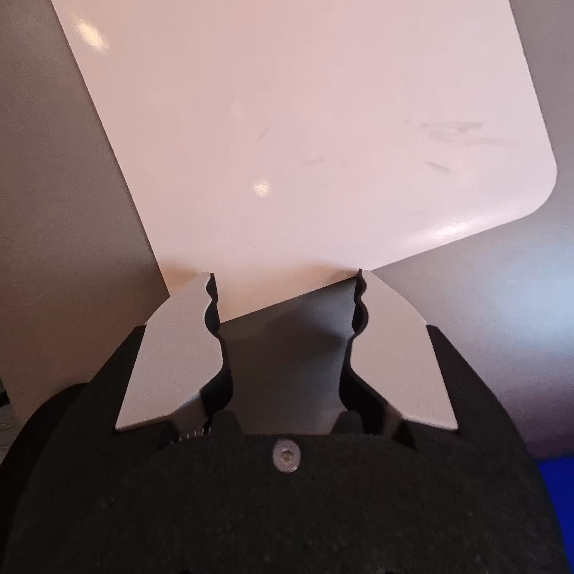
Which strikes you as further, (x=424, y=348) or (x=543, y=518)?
(x=424, y=348)

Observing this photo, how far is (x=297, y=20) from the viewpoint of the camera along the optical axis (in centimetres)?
13.4

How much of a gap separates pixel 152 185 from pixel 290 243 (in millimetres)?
97

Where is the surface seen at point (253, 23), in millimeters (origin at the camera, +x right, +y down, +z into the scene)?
(-19, -150, 137)

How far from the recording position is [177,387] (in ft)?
0.22

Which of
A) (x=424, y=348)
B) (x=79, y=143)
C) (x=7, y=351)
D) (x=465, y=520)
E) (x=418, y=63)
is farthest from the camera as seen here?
(x=7, y=351)

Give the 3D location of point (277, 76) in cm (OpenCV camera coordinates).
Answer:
(-0.5, -12.1, 13.8)

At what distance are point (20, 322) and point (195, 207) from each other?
0.533ft

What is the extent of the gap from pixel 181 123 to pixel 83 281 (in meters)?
0.13

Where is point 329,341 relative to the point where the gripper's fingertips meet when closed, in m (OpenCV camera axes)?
(0.027, 0.043, 0.008)

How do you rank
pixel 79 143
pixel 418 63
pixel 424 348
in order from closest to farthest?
pixel 424 348 < pixel 418 63 < pixel 79 143

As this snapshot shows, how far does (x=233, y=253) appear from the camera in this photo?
0.15m

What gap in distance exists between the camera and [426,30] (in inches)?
5.00

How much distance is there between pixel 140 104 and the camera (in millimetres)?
150

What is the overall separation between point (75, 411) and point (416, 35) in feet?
0.71

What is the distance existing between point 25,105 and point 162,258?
136 mm

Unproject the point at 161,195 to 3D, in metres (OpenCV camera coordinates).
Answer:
(-0.081, -0.059, 0.155)

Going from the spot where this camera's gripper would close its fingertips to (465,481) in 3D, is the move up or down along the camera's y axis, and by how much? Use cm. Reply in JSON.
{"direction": "down", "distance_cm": 4.8}

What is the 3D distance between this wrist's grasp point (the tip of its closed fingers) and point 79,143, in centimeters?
16.2

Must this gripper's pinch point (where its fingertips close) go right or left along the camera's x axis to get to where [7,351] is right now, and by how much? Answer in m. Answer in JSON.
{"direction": "left", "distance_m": 0.213}

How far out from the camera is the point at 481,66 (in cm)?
12.6

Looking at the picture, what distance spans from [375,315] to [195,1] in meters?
0.20

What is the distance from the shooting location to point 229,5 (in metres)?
0.14

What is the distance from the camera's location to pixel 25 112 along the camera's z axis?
160 mm

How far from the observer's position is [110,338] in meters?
0.17

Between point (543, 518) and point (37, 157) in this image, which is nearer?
point (543, 518)
